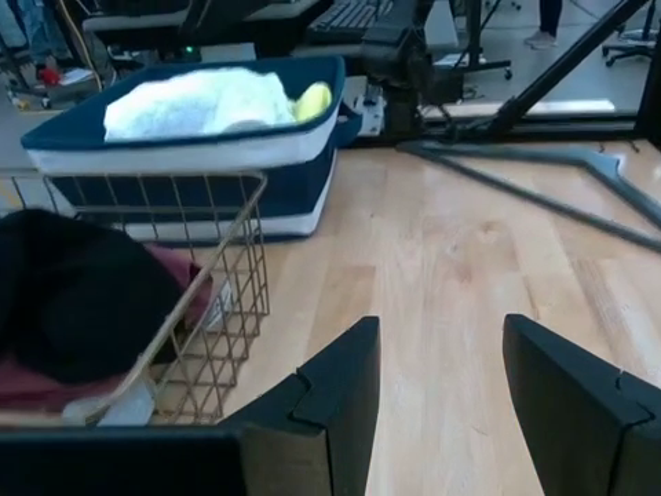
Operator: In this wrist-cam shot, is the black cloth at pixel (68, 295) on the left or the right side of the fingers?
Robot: Left.
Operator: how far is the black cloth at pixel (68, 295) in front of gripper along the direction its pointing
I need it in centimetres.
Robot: 15.0 cm.
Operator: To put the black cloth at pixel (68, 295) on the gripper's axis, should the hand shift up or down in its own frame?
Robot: Down.
